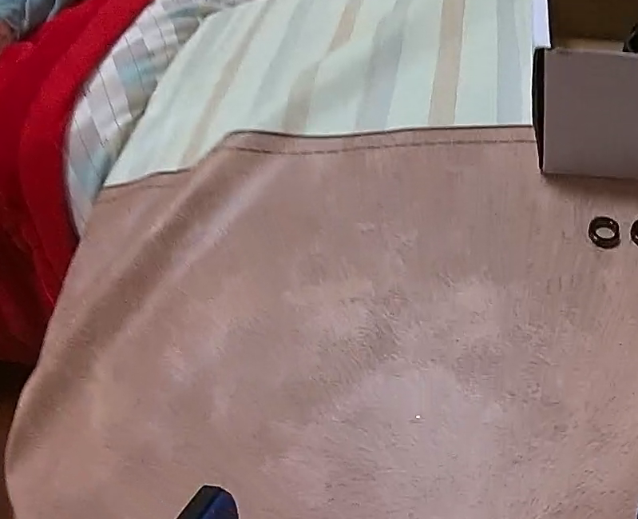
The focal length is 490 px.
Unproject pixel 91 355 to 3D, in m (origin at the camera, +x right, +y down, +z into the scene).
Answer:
(-0.124, 0.045, 0.240)

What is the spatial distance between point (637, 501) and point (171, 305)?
0.218 meters

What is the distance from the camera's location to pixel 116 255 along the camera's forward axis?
0.877 feet

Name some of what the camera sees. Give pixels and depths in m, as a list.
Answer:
- striped cloth (352, 45): 0.284 m
- pink cloth (391, 379): 0.177 m

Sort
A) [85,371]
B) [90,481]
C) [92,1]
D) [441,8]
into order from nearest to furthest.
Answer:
[90,481] < [85,371] < [441,8] < [92,1]

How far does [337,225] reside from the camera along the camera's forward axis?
22.5 cm

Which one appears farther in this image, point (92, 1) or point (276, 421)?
point (92, 1)

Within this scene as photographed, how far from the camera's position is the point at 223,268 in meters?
0.234

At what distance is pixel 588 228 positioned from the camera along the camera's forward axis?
180 millimetres

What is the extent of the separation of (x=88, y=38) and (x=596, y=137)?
0.407 m

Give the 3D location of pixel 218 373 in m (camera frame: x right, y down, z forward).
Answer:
(-0.045, 0.047, 0.207)

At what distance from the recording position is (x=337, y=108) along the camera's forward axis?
0.265 metres

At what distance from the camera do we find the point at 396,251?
0.206 meters

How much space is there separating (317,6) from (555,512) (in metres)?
0.370

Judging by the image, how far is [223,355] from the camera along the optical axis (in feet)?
0.690

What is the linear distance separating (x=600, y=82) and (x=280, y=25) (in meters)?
0.271

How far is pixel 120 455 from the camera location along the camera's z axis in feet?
0.673

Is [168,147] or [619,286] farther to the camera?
[168,147]
